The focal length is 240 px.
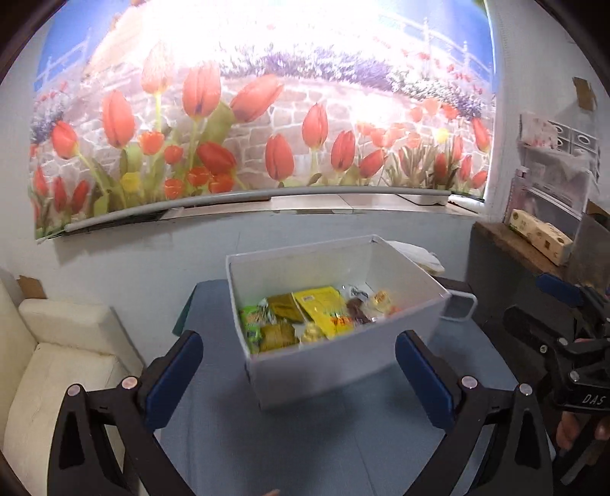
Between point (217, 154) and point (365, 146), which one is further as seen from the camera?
point (365, 146)

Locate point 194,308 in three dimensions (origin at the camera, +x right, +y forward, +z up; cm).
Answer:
(-21.1, 42.6, -8.9)

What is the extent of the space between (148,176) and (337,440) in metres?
0.573

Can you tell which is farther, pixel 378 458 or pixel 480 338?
pixel 480 338

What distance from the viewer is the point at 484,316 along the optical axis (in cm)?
97.1

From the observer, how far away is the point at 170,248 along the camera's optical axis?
20.84 inches

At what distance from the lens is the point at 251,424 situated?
0.798 feet

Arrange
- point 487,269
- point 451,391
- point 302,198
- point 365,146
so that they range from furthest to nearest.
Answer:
point 487,269
point 302,198
point 365,146
point 451,391

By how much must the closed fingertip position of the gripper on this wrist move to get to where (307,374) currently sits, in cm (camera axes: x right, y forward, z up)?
(0.8, 11.8, -9.3)

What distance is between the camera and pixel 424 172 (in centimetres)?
55.6

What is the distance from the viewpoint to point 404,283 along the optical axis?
15.20 inches

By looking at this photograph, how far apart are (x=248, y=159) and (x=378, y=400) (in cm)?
48.9

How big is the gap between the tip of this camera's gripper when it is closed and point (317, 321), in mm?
244

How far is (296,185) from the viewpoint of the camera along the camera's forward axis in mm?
499

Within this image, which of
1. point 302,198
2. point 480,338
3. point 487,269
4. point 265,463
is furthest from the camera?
point 487,269

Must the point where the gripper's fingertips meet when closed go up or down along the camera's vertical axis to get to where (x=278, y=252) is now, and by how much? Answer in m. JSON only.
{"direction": "up", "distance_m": 0.054}

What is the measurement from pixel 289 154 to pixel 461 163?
1.831 ft

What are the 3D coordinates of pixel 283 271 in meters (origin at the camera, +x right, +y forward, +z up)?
(-0.032, 0.413, -0.013)

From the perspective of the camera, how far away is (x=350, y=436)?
230mm

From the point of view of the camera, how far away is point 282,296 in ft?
1.366

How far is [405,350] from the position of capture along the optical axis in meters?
0.098

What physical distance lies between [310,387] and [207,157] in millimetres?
450

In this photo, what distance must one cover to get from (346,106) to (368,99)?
0.194ft

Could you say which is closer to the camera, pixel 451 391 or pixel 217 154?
pixel 451 391

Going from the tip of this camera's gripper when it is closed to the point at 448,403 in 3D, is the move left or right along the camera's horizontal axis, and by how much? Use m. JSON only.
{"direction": "right", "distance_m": 0.050}

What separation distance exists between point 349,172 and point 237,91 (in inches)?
12.19

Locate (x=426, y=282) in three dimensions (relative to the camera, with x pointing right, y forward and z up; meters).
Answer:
(0.199, 0.333, -0.030)
